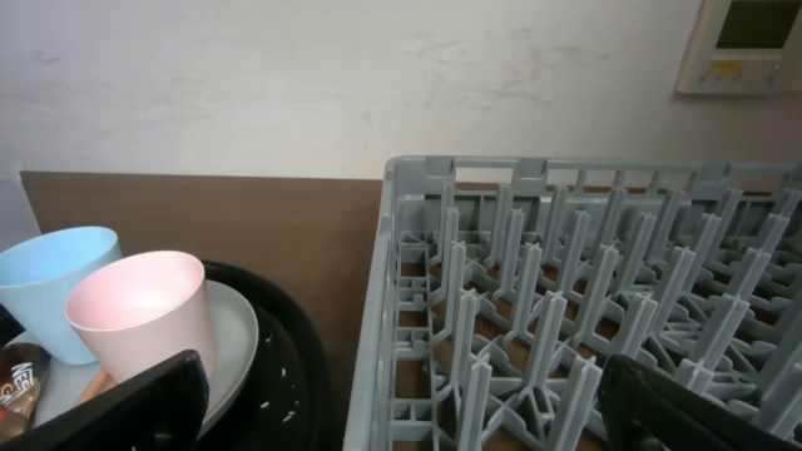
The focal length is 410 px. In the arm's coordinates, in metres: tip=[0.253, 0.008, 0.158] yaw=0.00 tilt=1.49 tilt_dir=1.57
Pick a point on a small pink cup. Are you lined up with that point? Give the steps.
Small pink cup: pixel (138, 307)
Going straight down, the gripper lands: below the picture
Error right in the picture ≈ -0.183 m
Error up in the picture ≈ 0.153 m
Picture right, in the arm's axes = (cos(yaw), sin(yaw)) = (cos(0.00), sin(0.00)) = (1.000, 0.000)
Picture up, in the arm's axes = (-sin(yaw), cos(yaw)) = (0.000, 1.000)
Move = error right × picture right + error up × picture up = -0.183 × (1.000, 0.000) + 0.153 × (0.000, 1.000) = (-0.183, 0.153) m
Goal = tip + move = (0.253, 0.008) + (-0.183, 0.153) = (0.070, 0.161) m
Distance to move = √((-0.183)² + 0.153²) = 0.239 m
Lined up (within 0.02 m)? 0.239 ≥ 0.02, so no
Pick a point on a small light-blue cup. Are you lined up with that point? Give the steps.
Small light-blue cup: pixel (50, 282)
Going straight down, the gripper lands: below the picture
Error right in the picture ≈ -0.221 m
Error up in the picture ≈ 0.139 m
Picture right, in the arm's axes = (cos(yaw), sin(yaw)) = (cos(0.00), sin(0.00)) = (1.000, 0.000)
Picture up, in the arm's axes = (-sin(yaw), cos(yaw)) = (0.000, 1.000)
Move = error right × picture right + error up × picture up = -0.221 × (1.000, 0.000) + 0.139 × (0.000, 1.000) = (-0.221, 0.139) m
Goal = tip + move = (0.253, 0.008) + (-0.221, 0.139) = (0.032, 0.147) m
Distance to move = √((-0.221)² + 0.139²) = 0.261 m
Lined up (within 0.02 m)? 0.261 ≥ 0.02, so no
